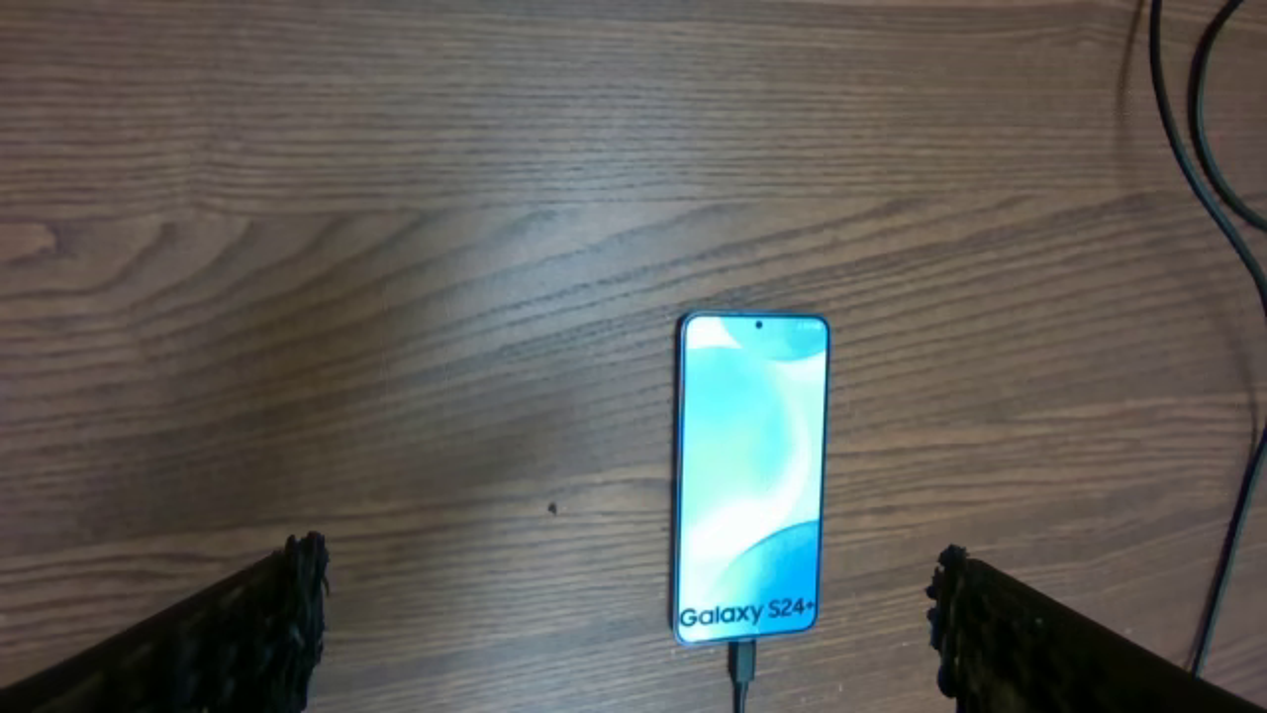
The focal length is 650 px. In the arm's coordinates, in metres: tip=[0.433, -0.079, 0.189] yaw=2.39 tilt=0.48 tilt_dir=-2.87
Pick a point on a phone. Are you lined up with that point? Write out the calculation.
Phone: at (755, 357)
Going straight down, the gripper lands at: (517, 411)
Gap right in the picture ≈ 0.108 m
Gap up in the picture ≈ 0.023 m
Picture right, in the arm's axes = (cos(yaw), sin(yaw)) = (cos(2.39), sin(2.39)) = (-0.731, 0.683)
Picture up, in the arm's axes = (-sin(yaw), cos(yaw)) = (-0.683, -0.731)
Move = gap right × picture right + gap up × picture up = 0.108 × (-0.731, 0.683) + 0.023 × (-0.683, -0.731) = (-0.095, 0.057) m
New position = tip + move = (0.433, -0.079) + (-0.095, 0.057) = (0.338, -0.022) m
Length of the move = √((-0.095)² + 0.057²) = 0.111 m
Lined up (within 0.02 m)? 0.111 ≥ 0.02, so no
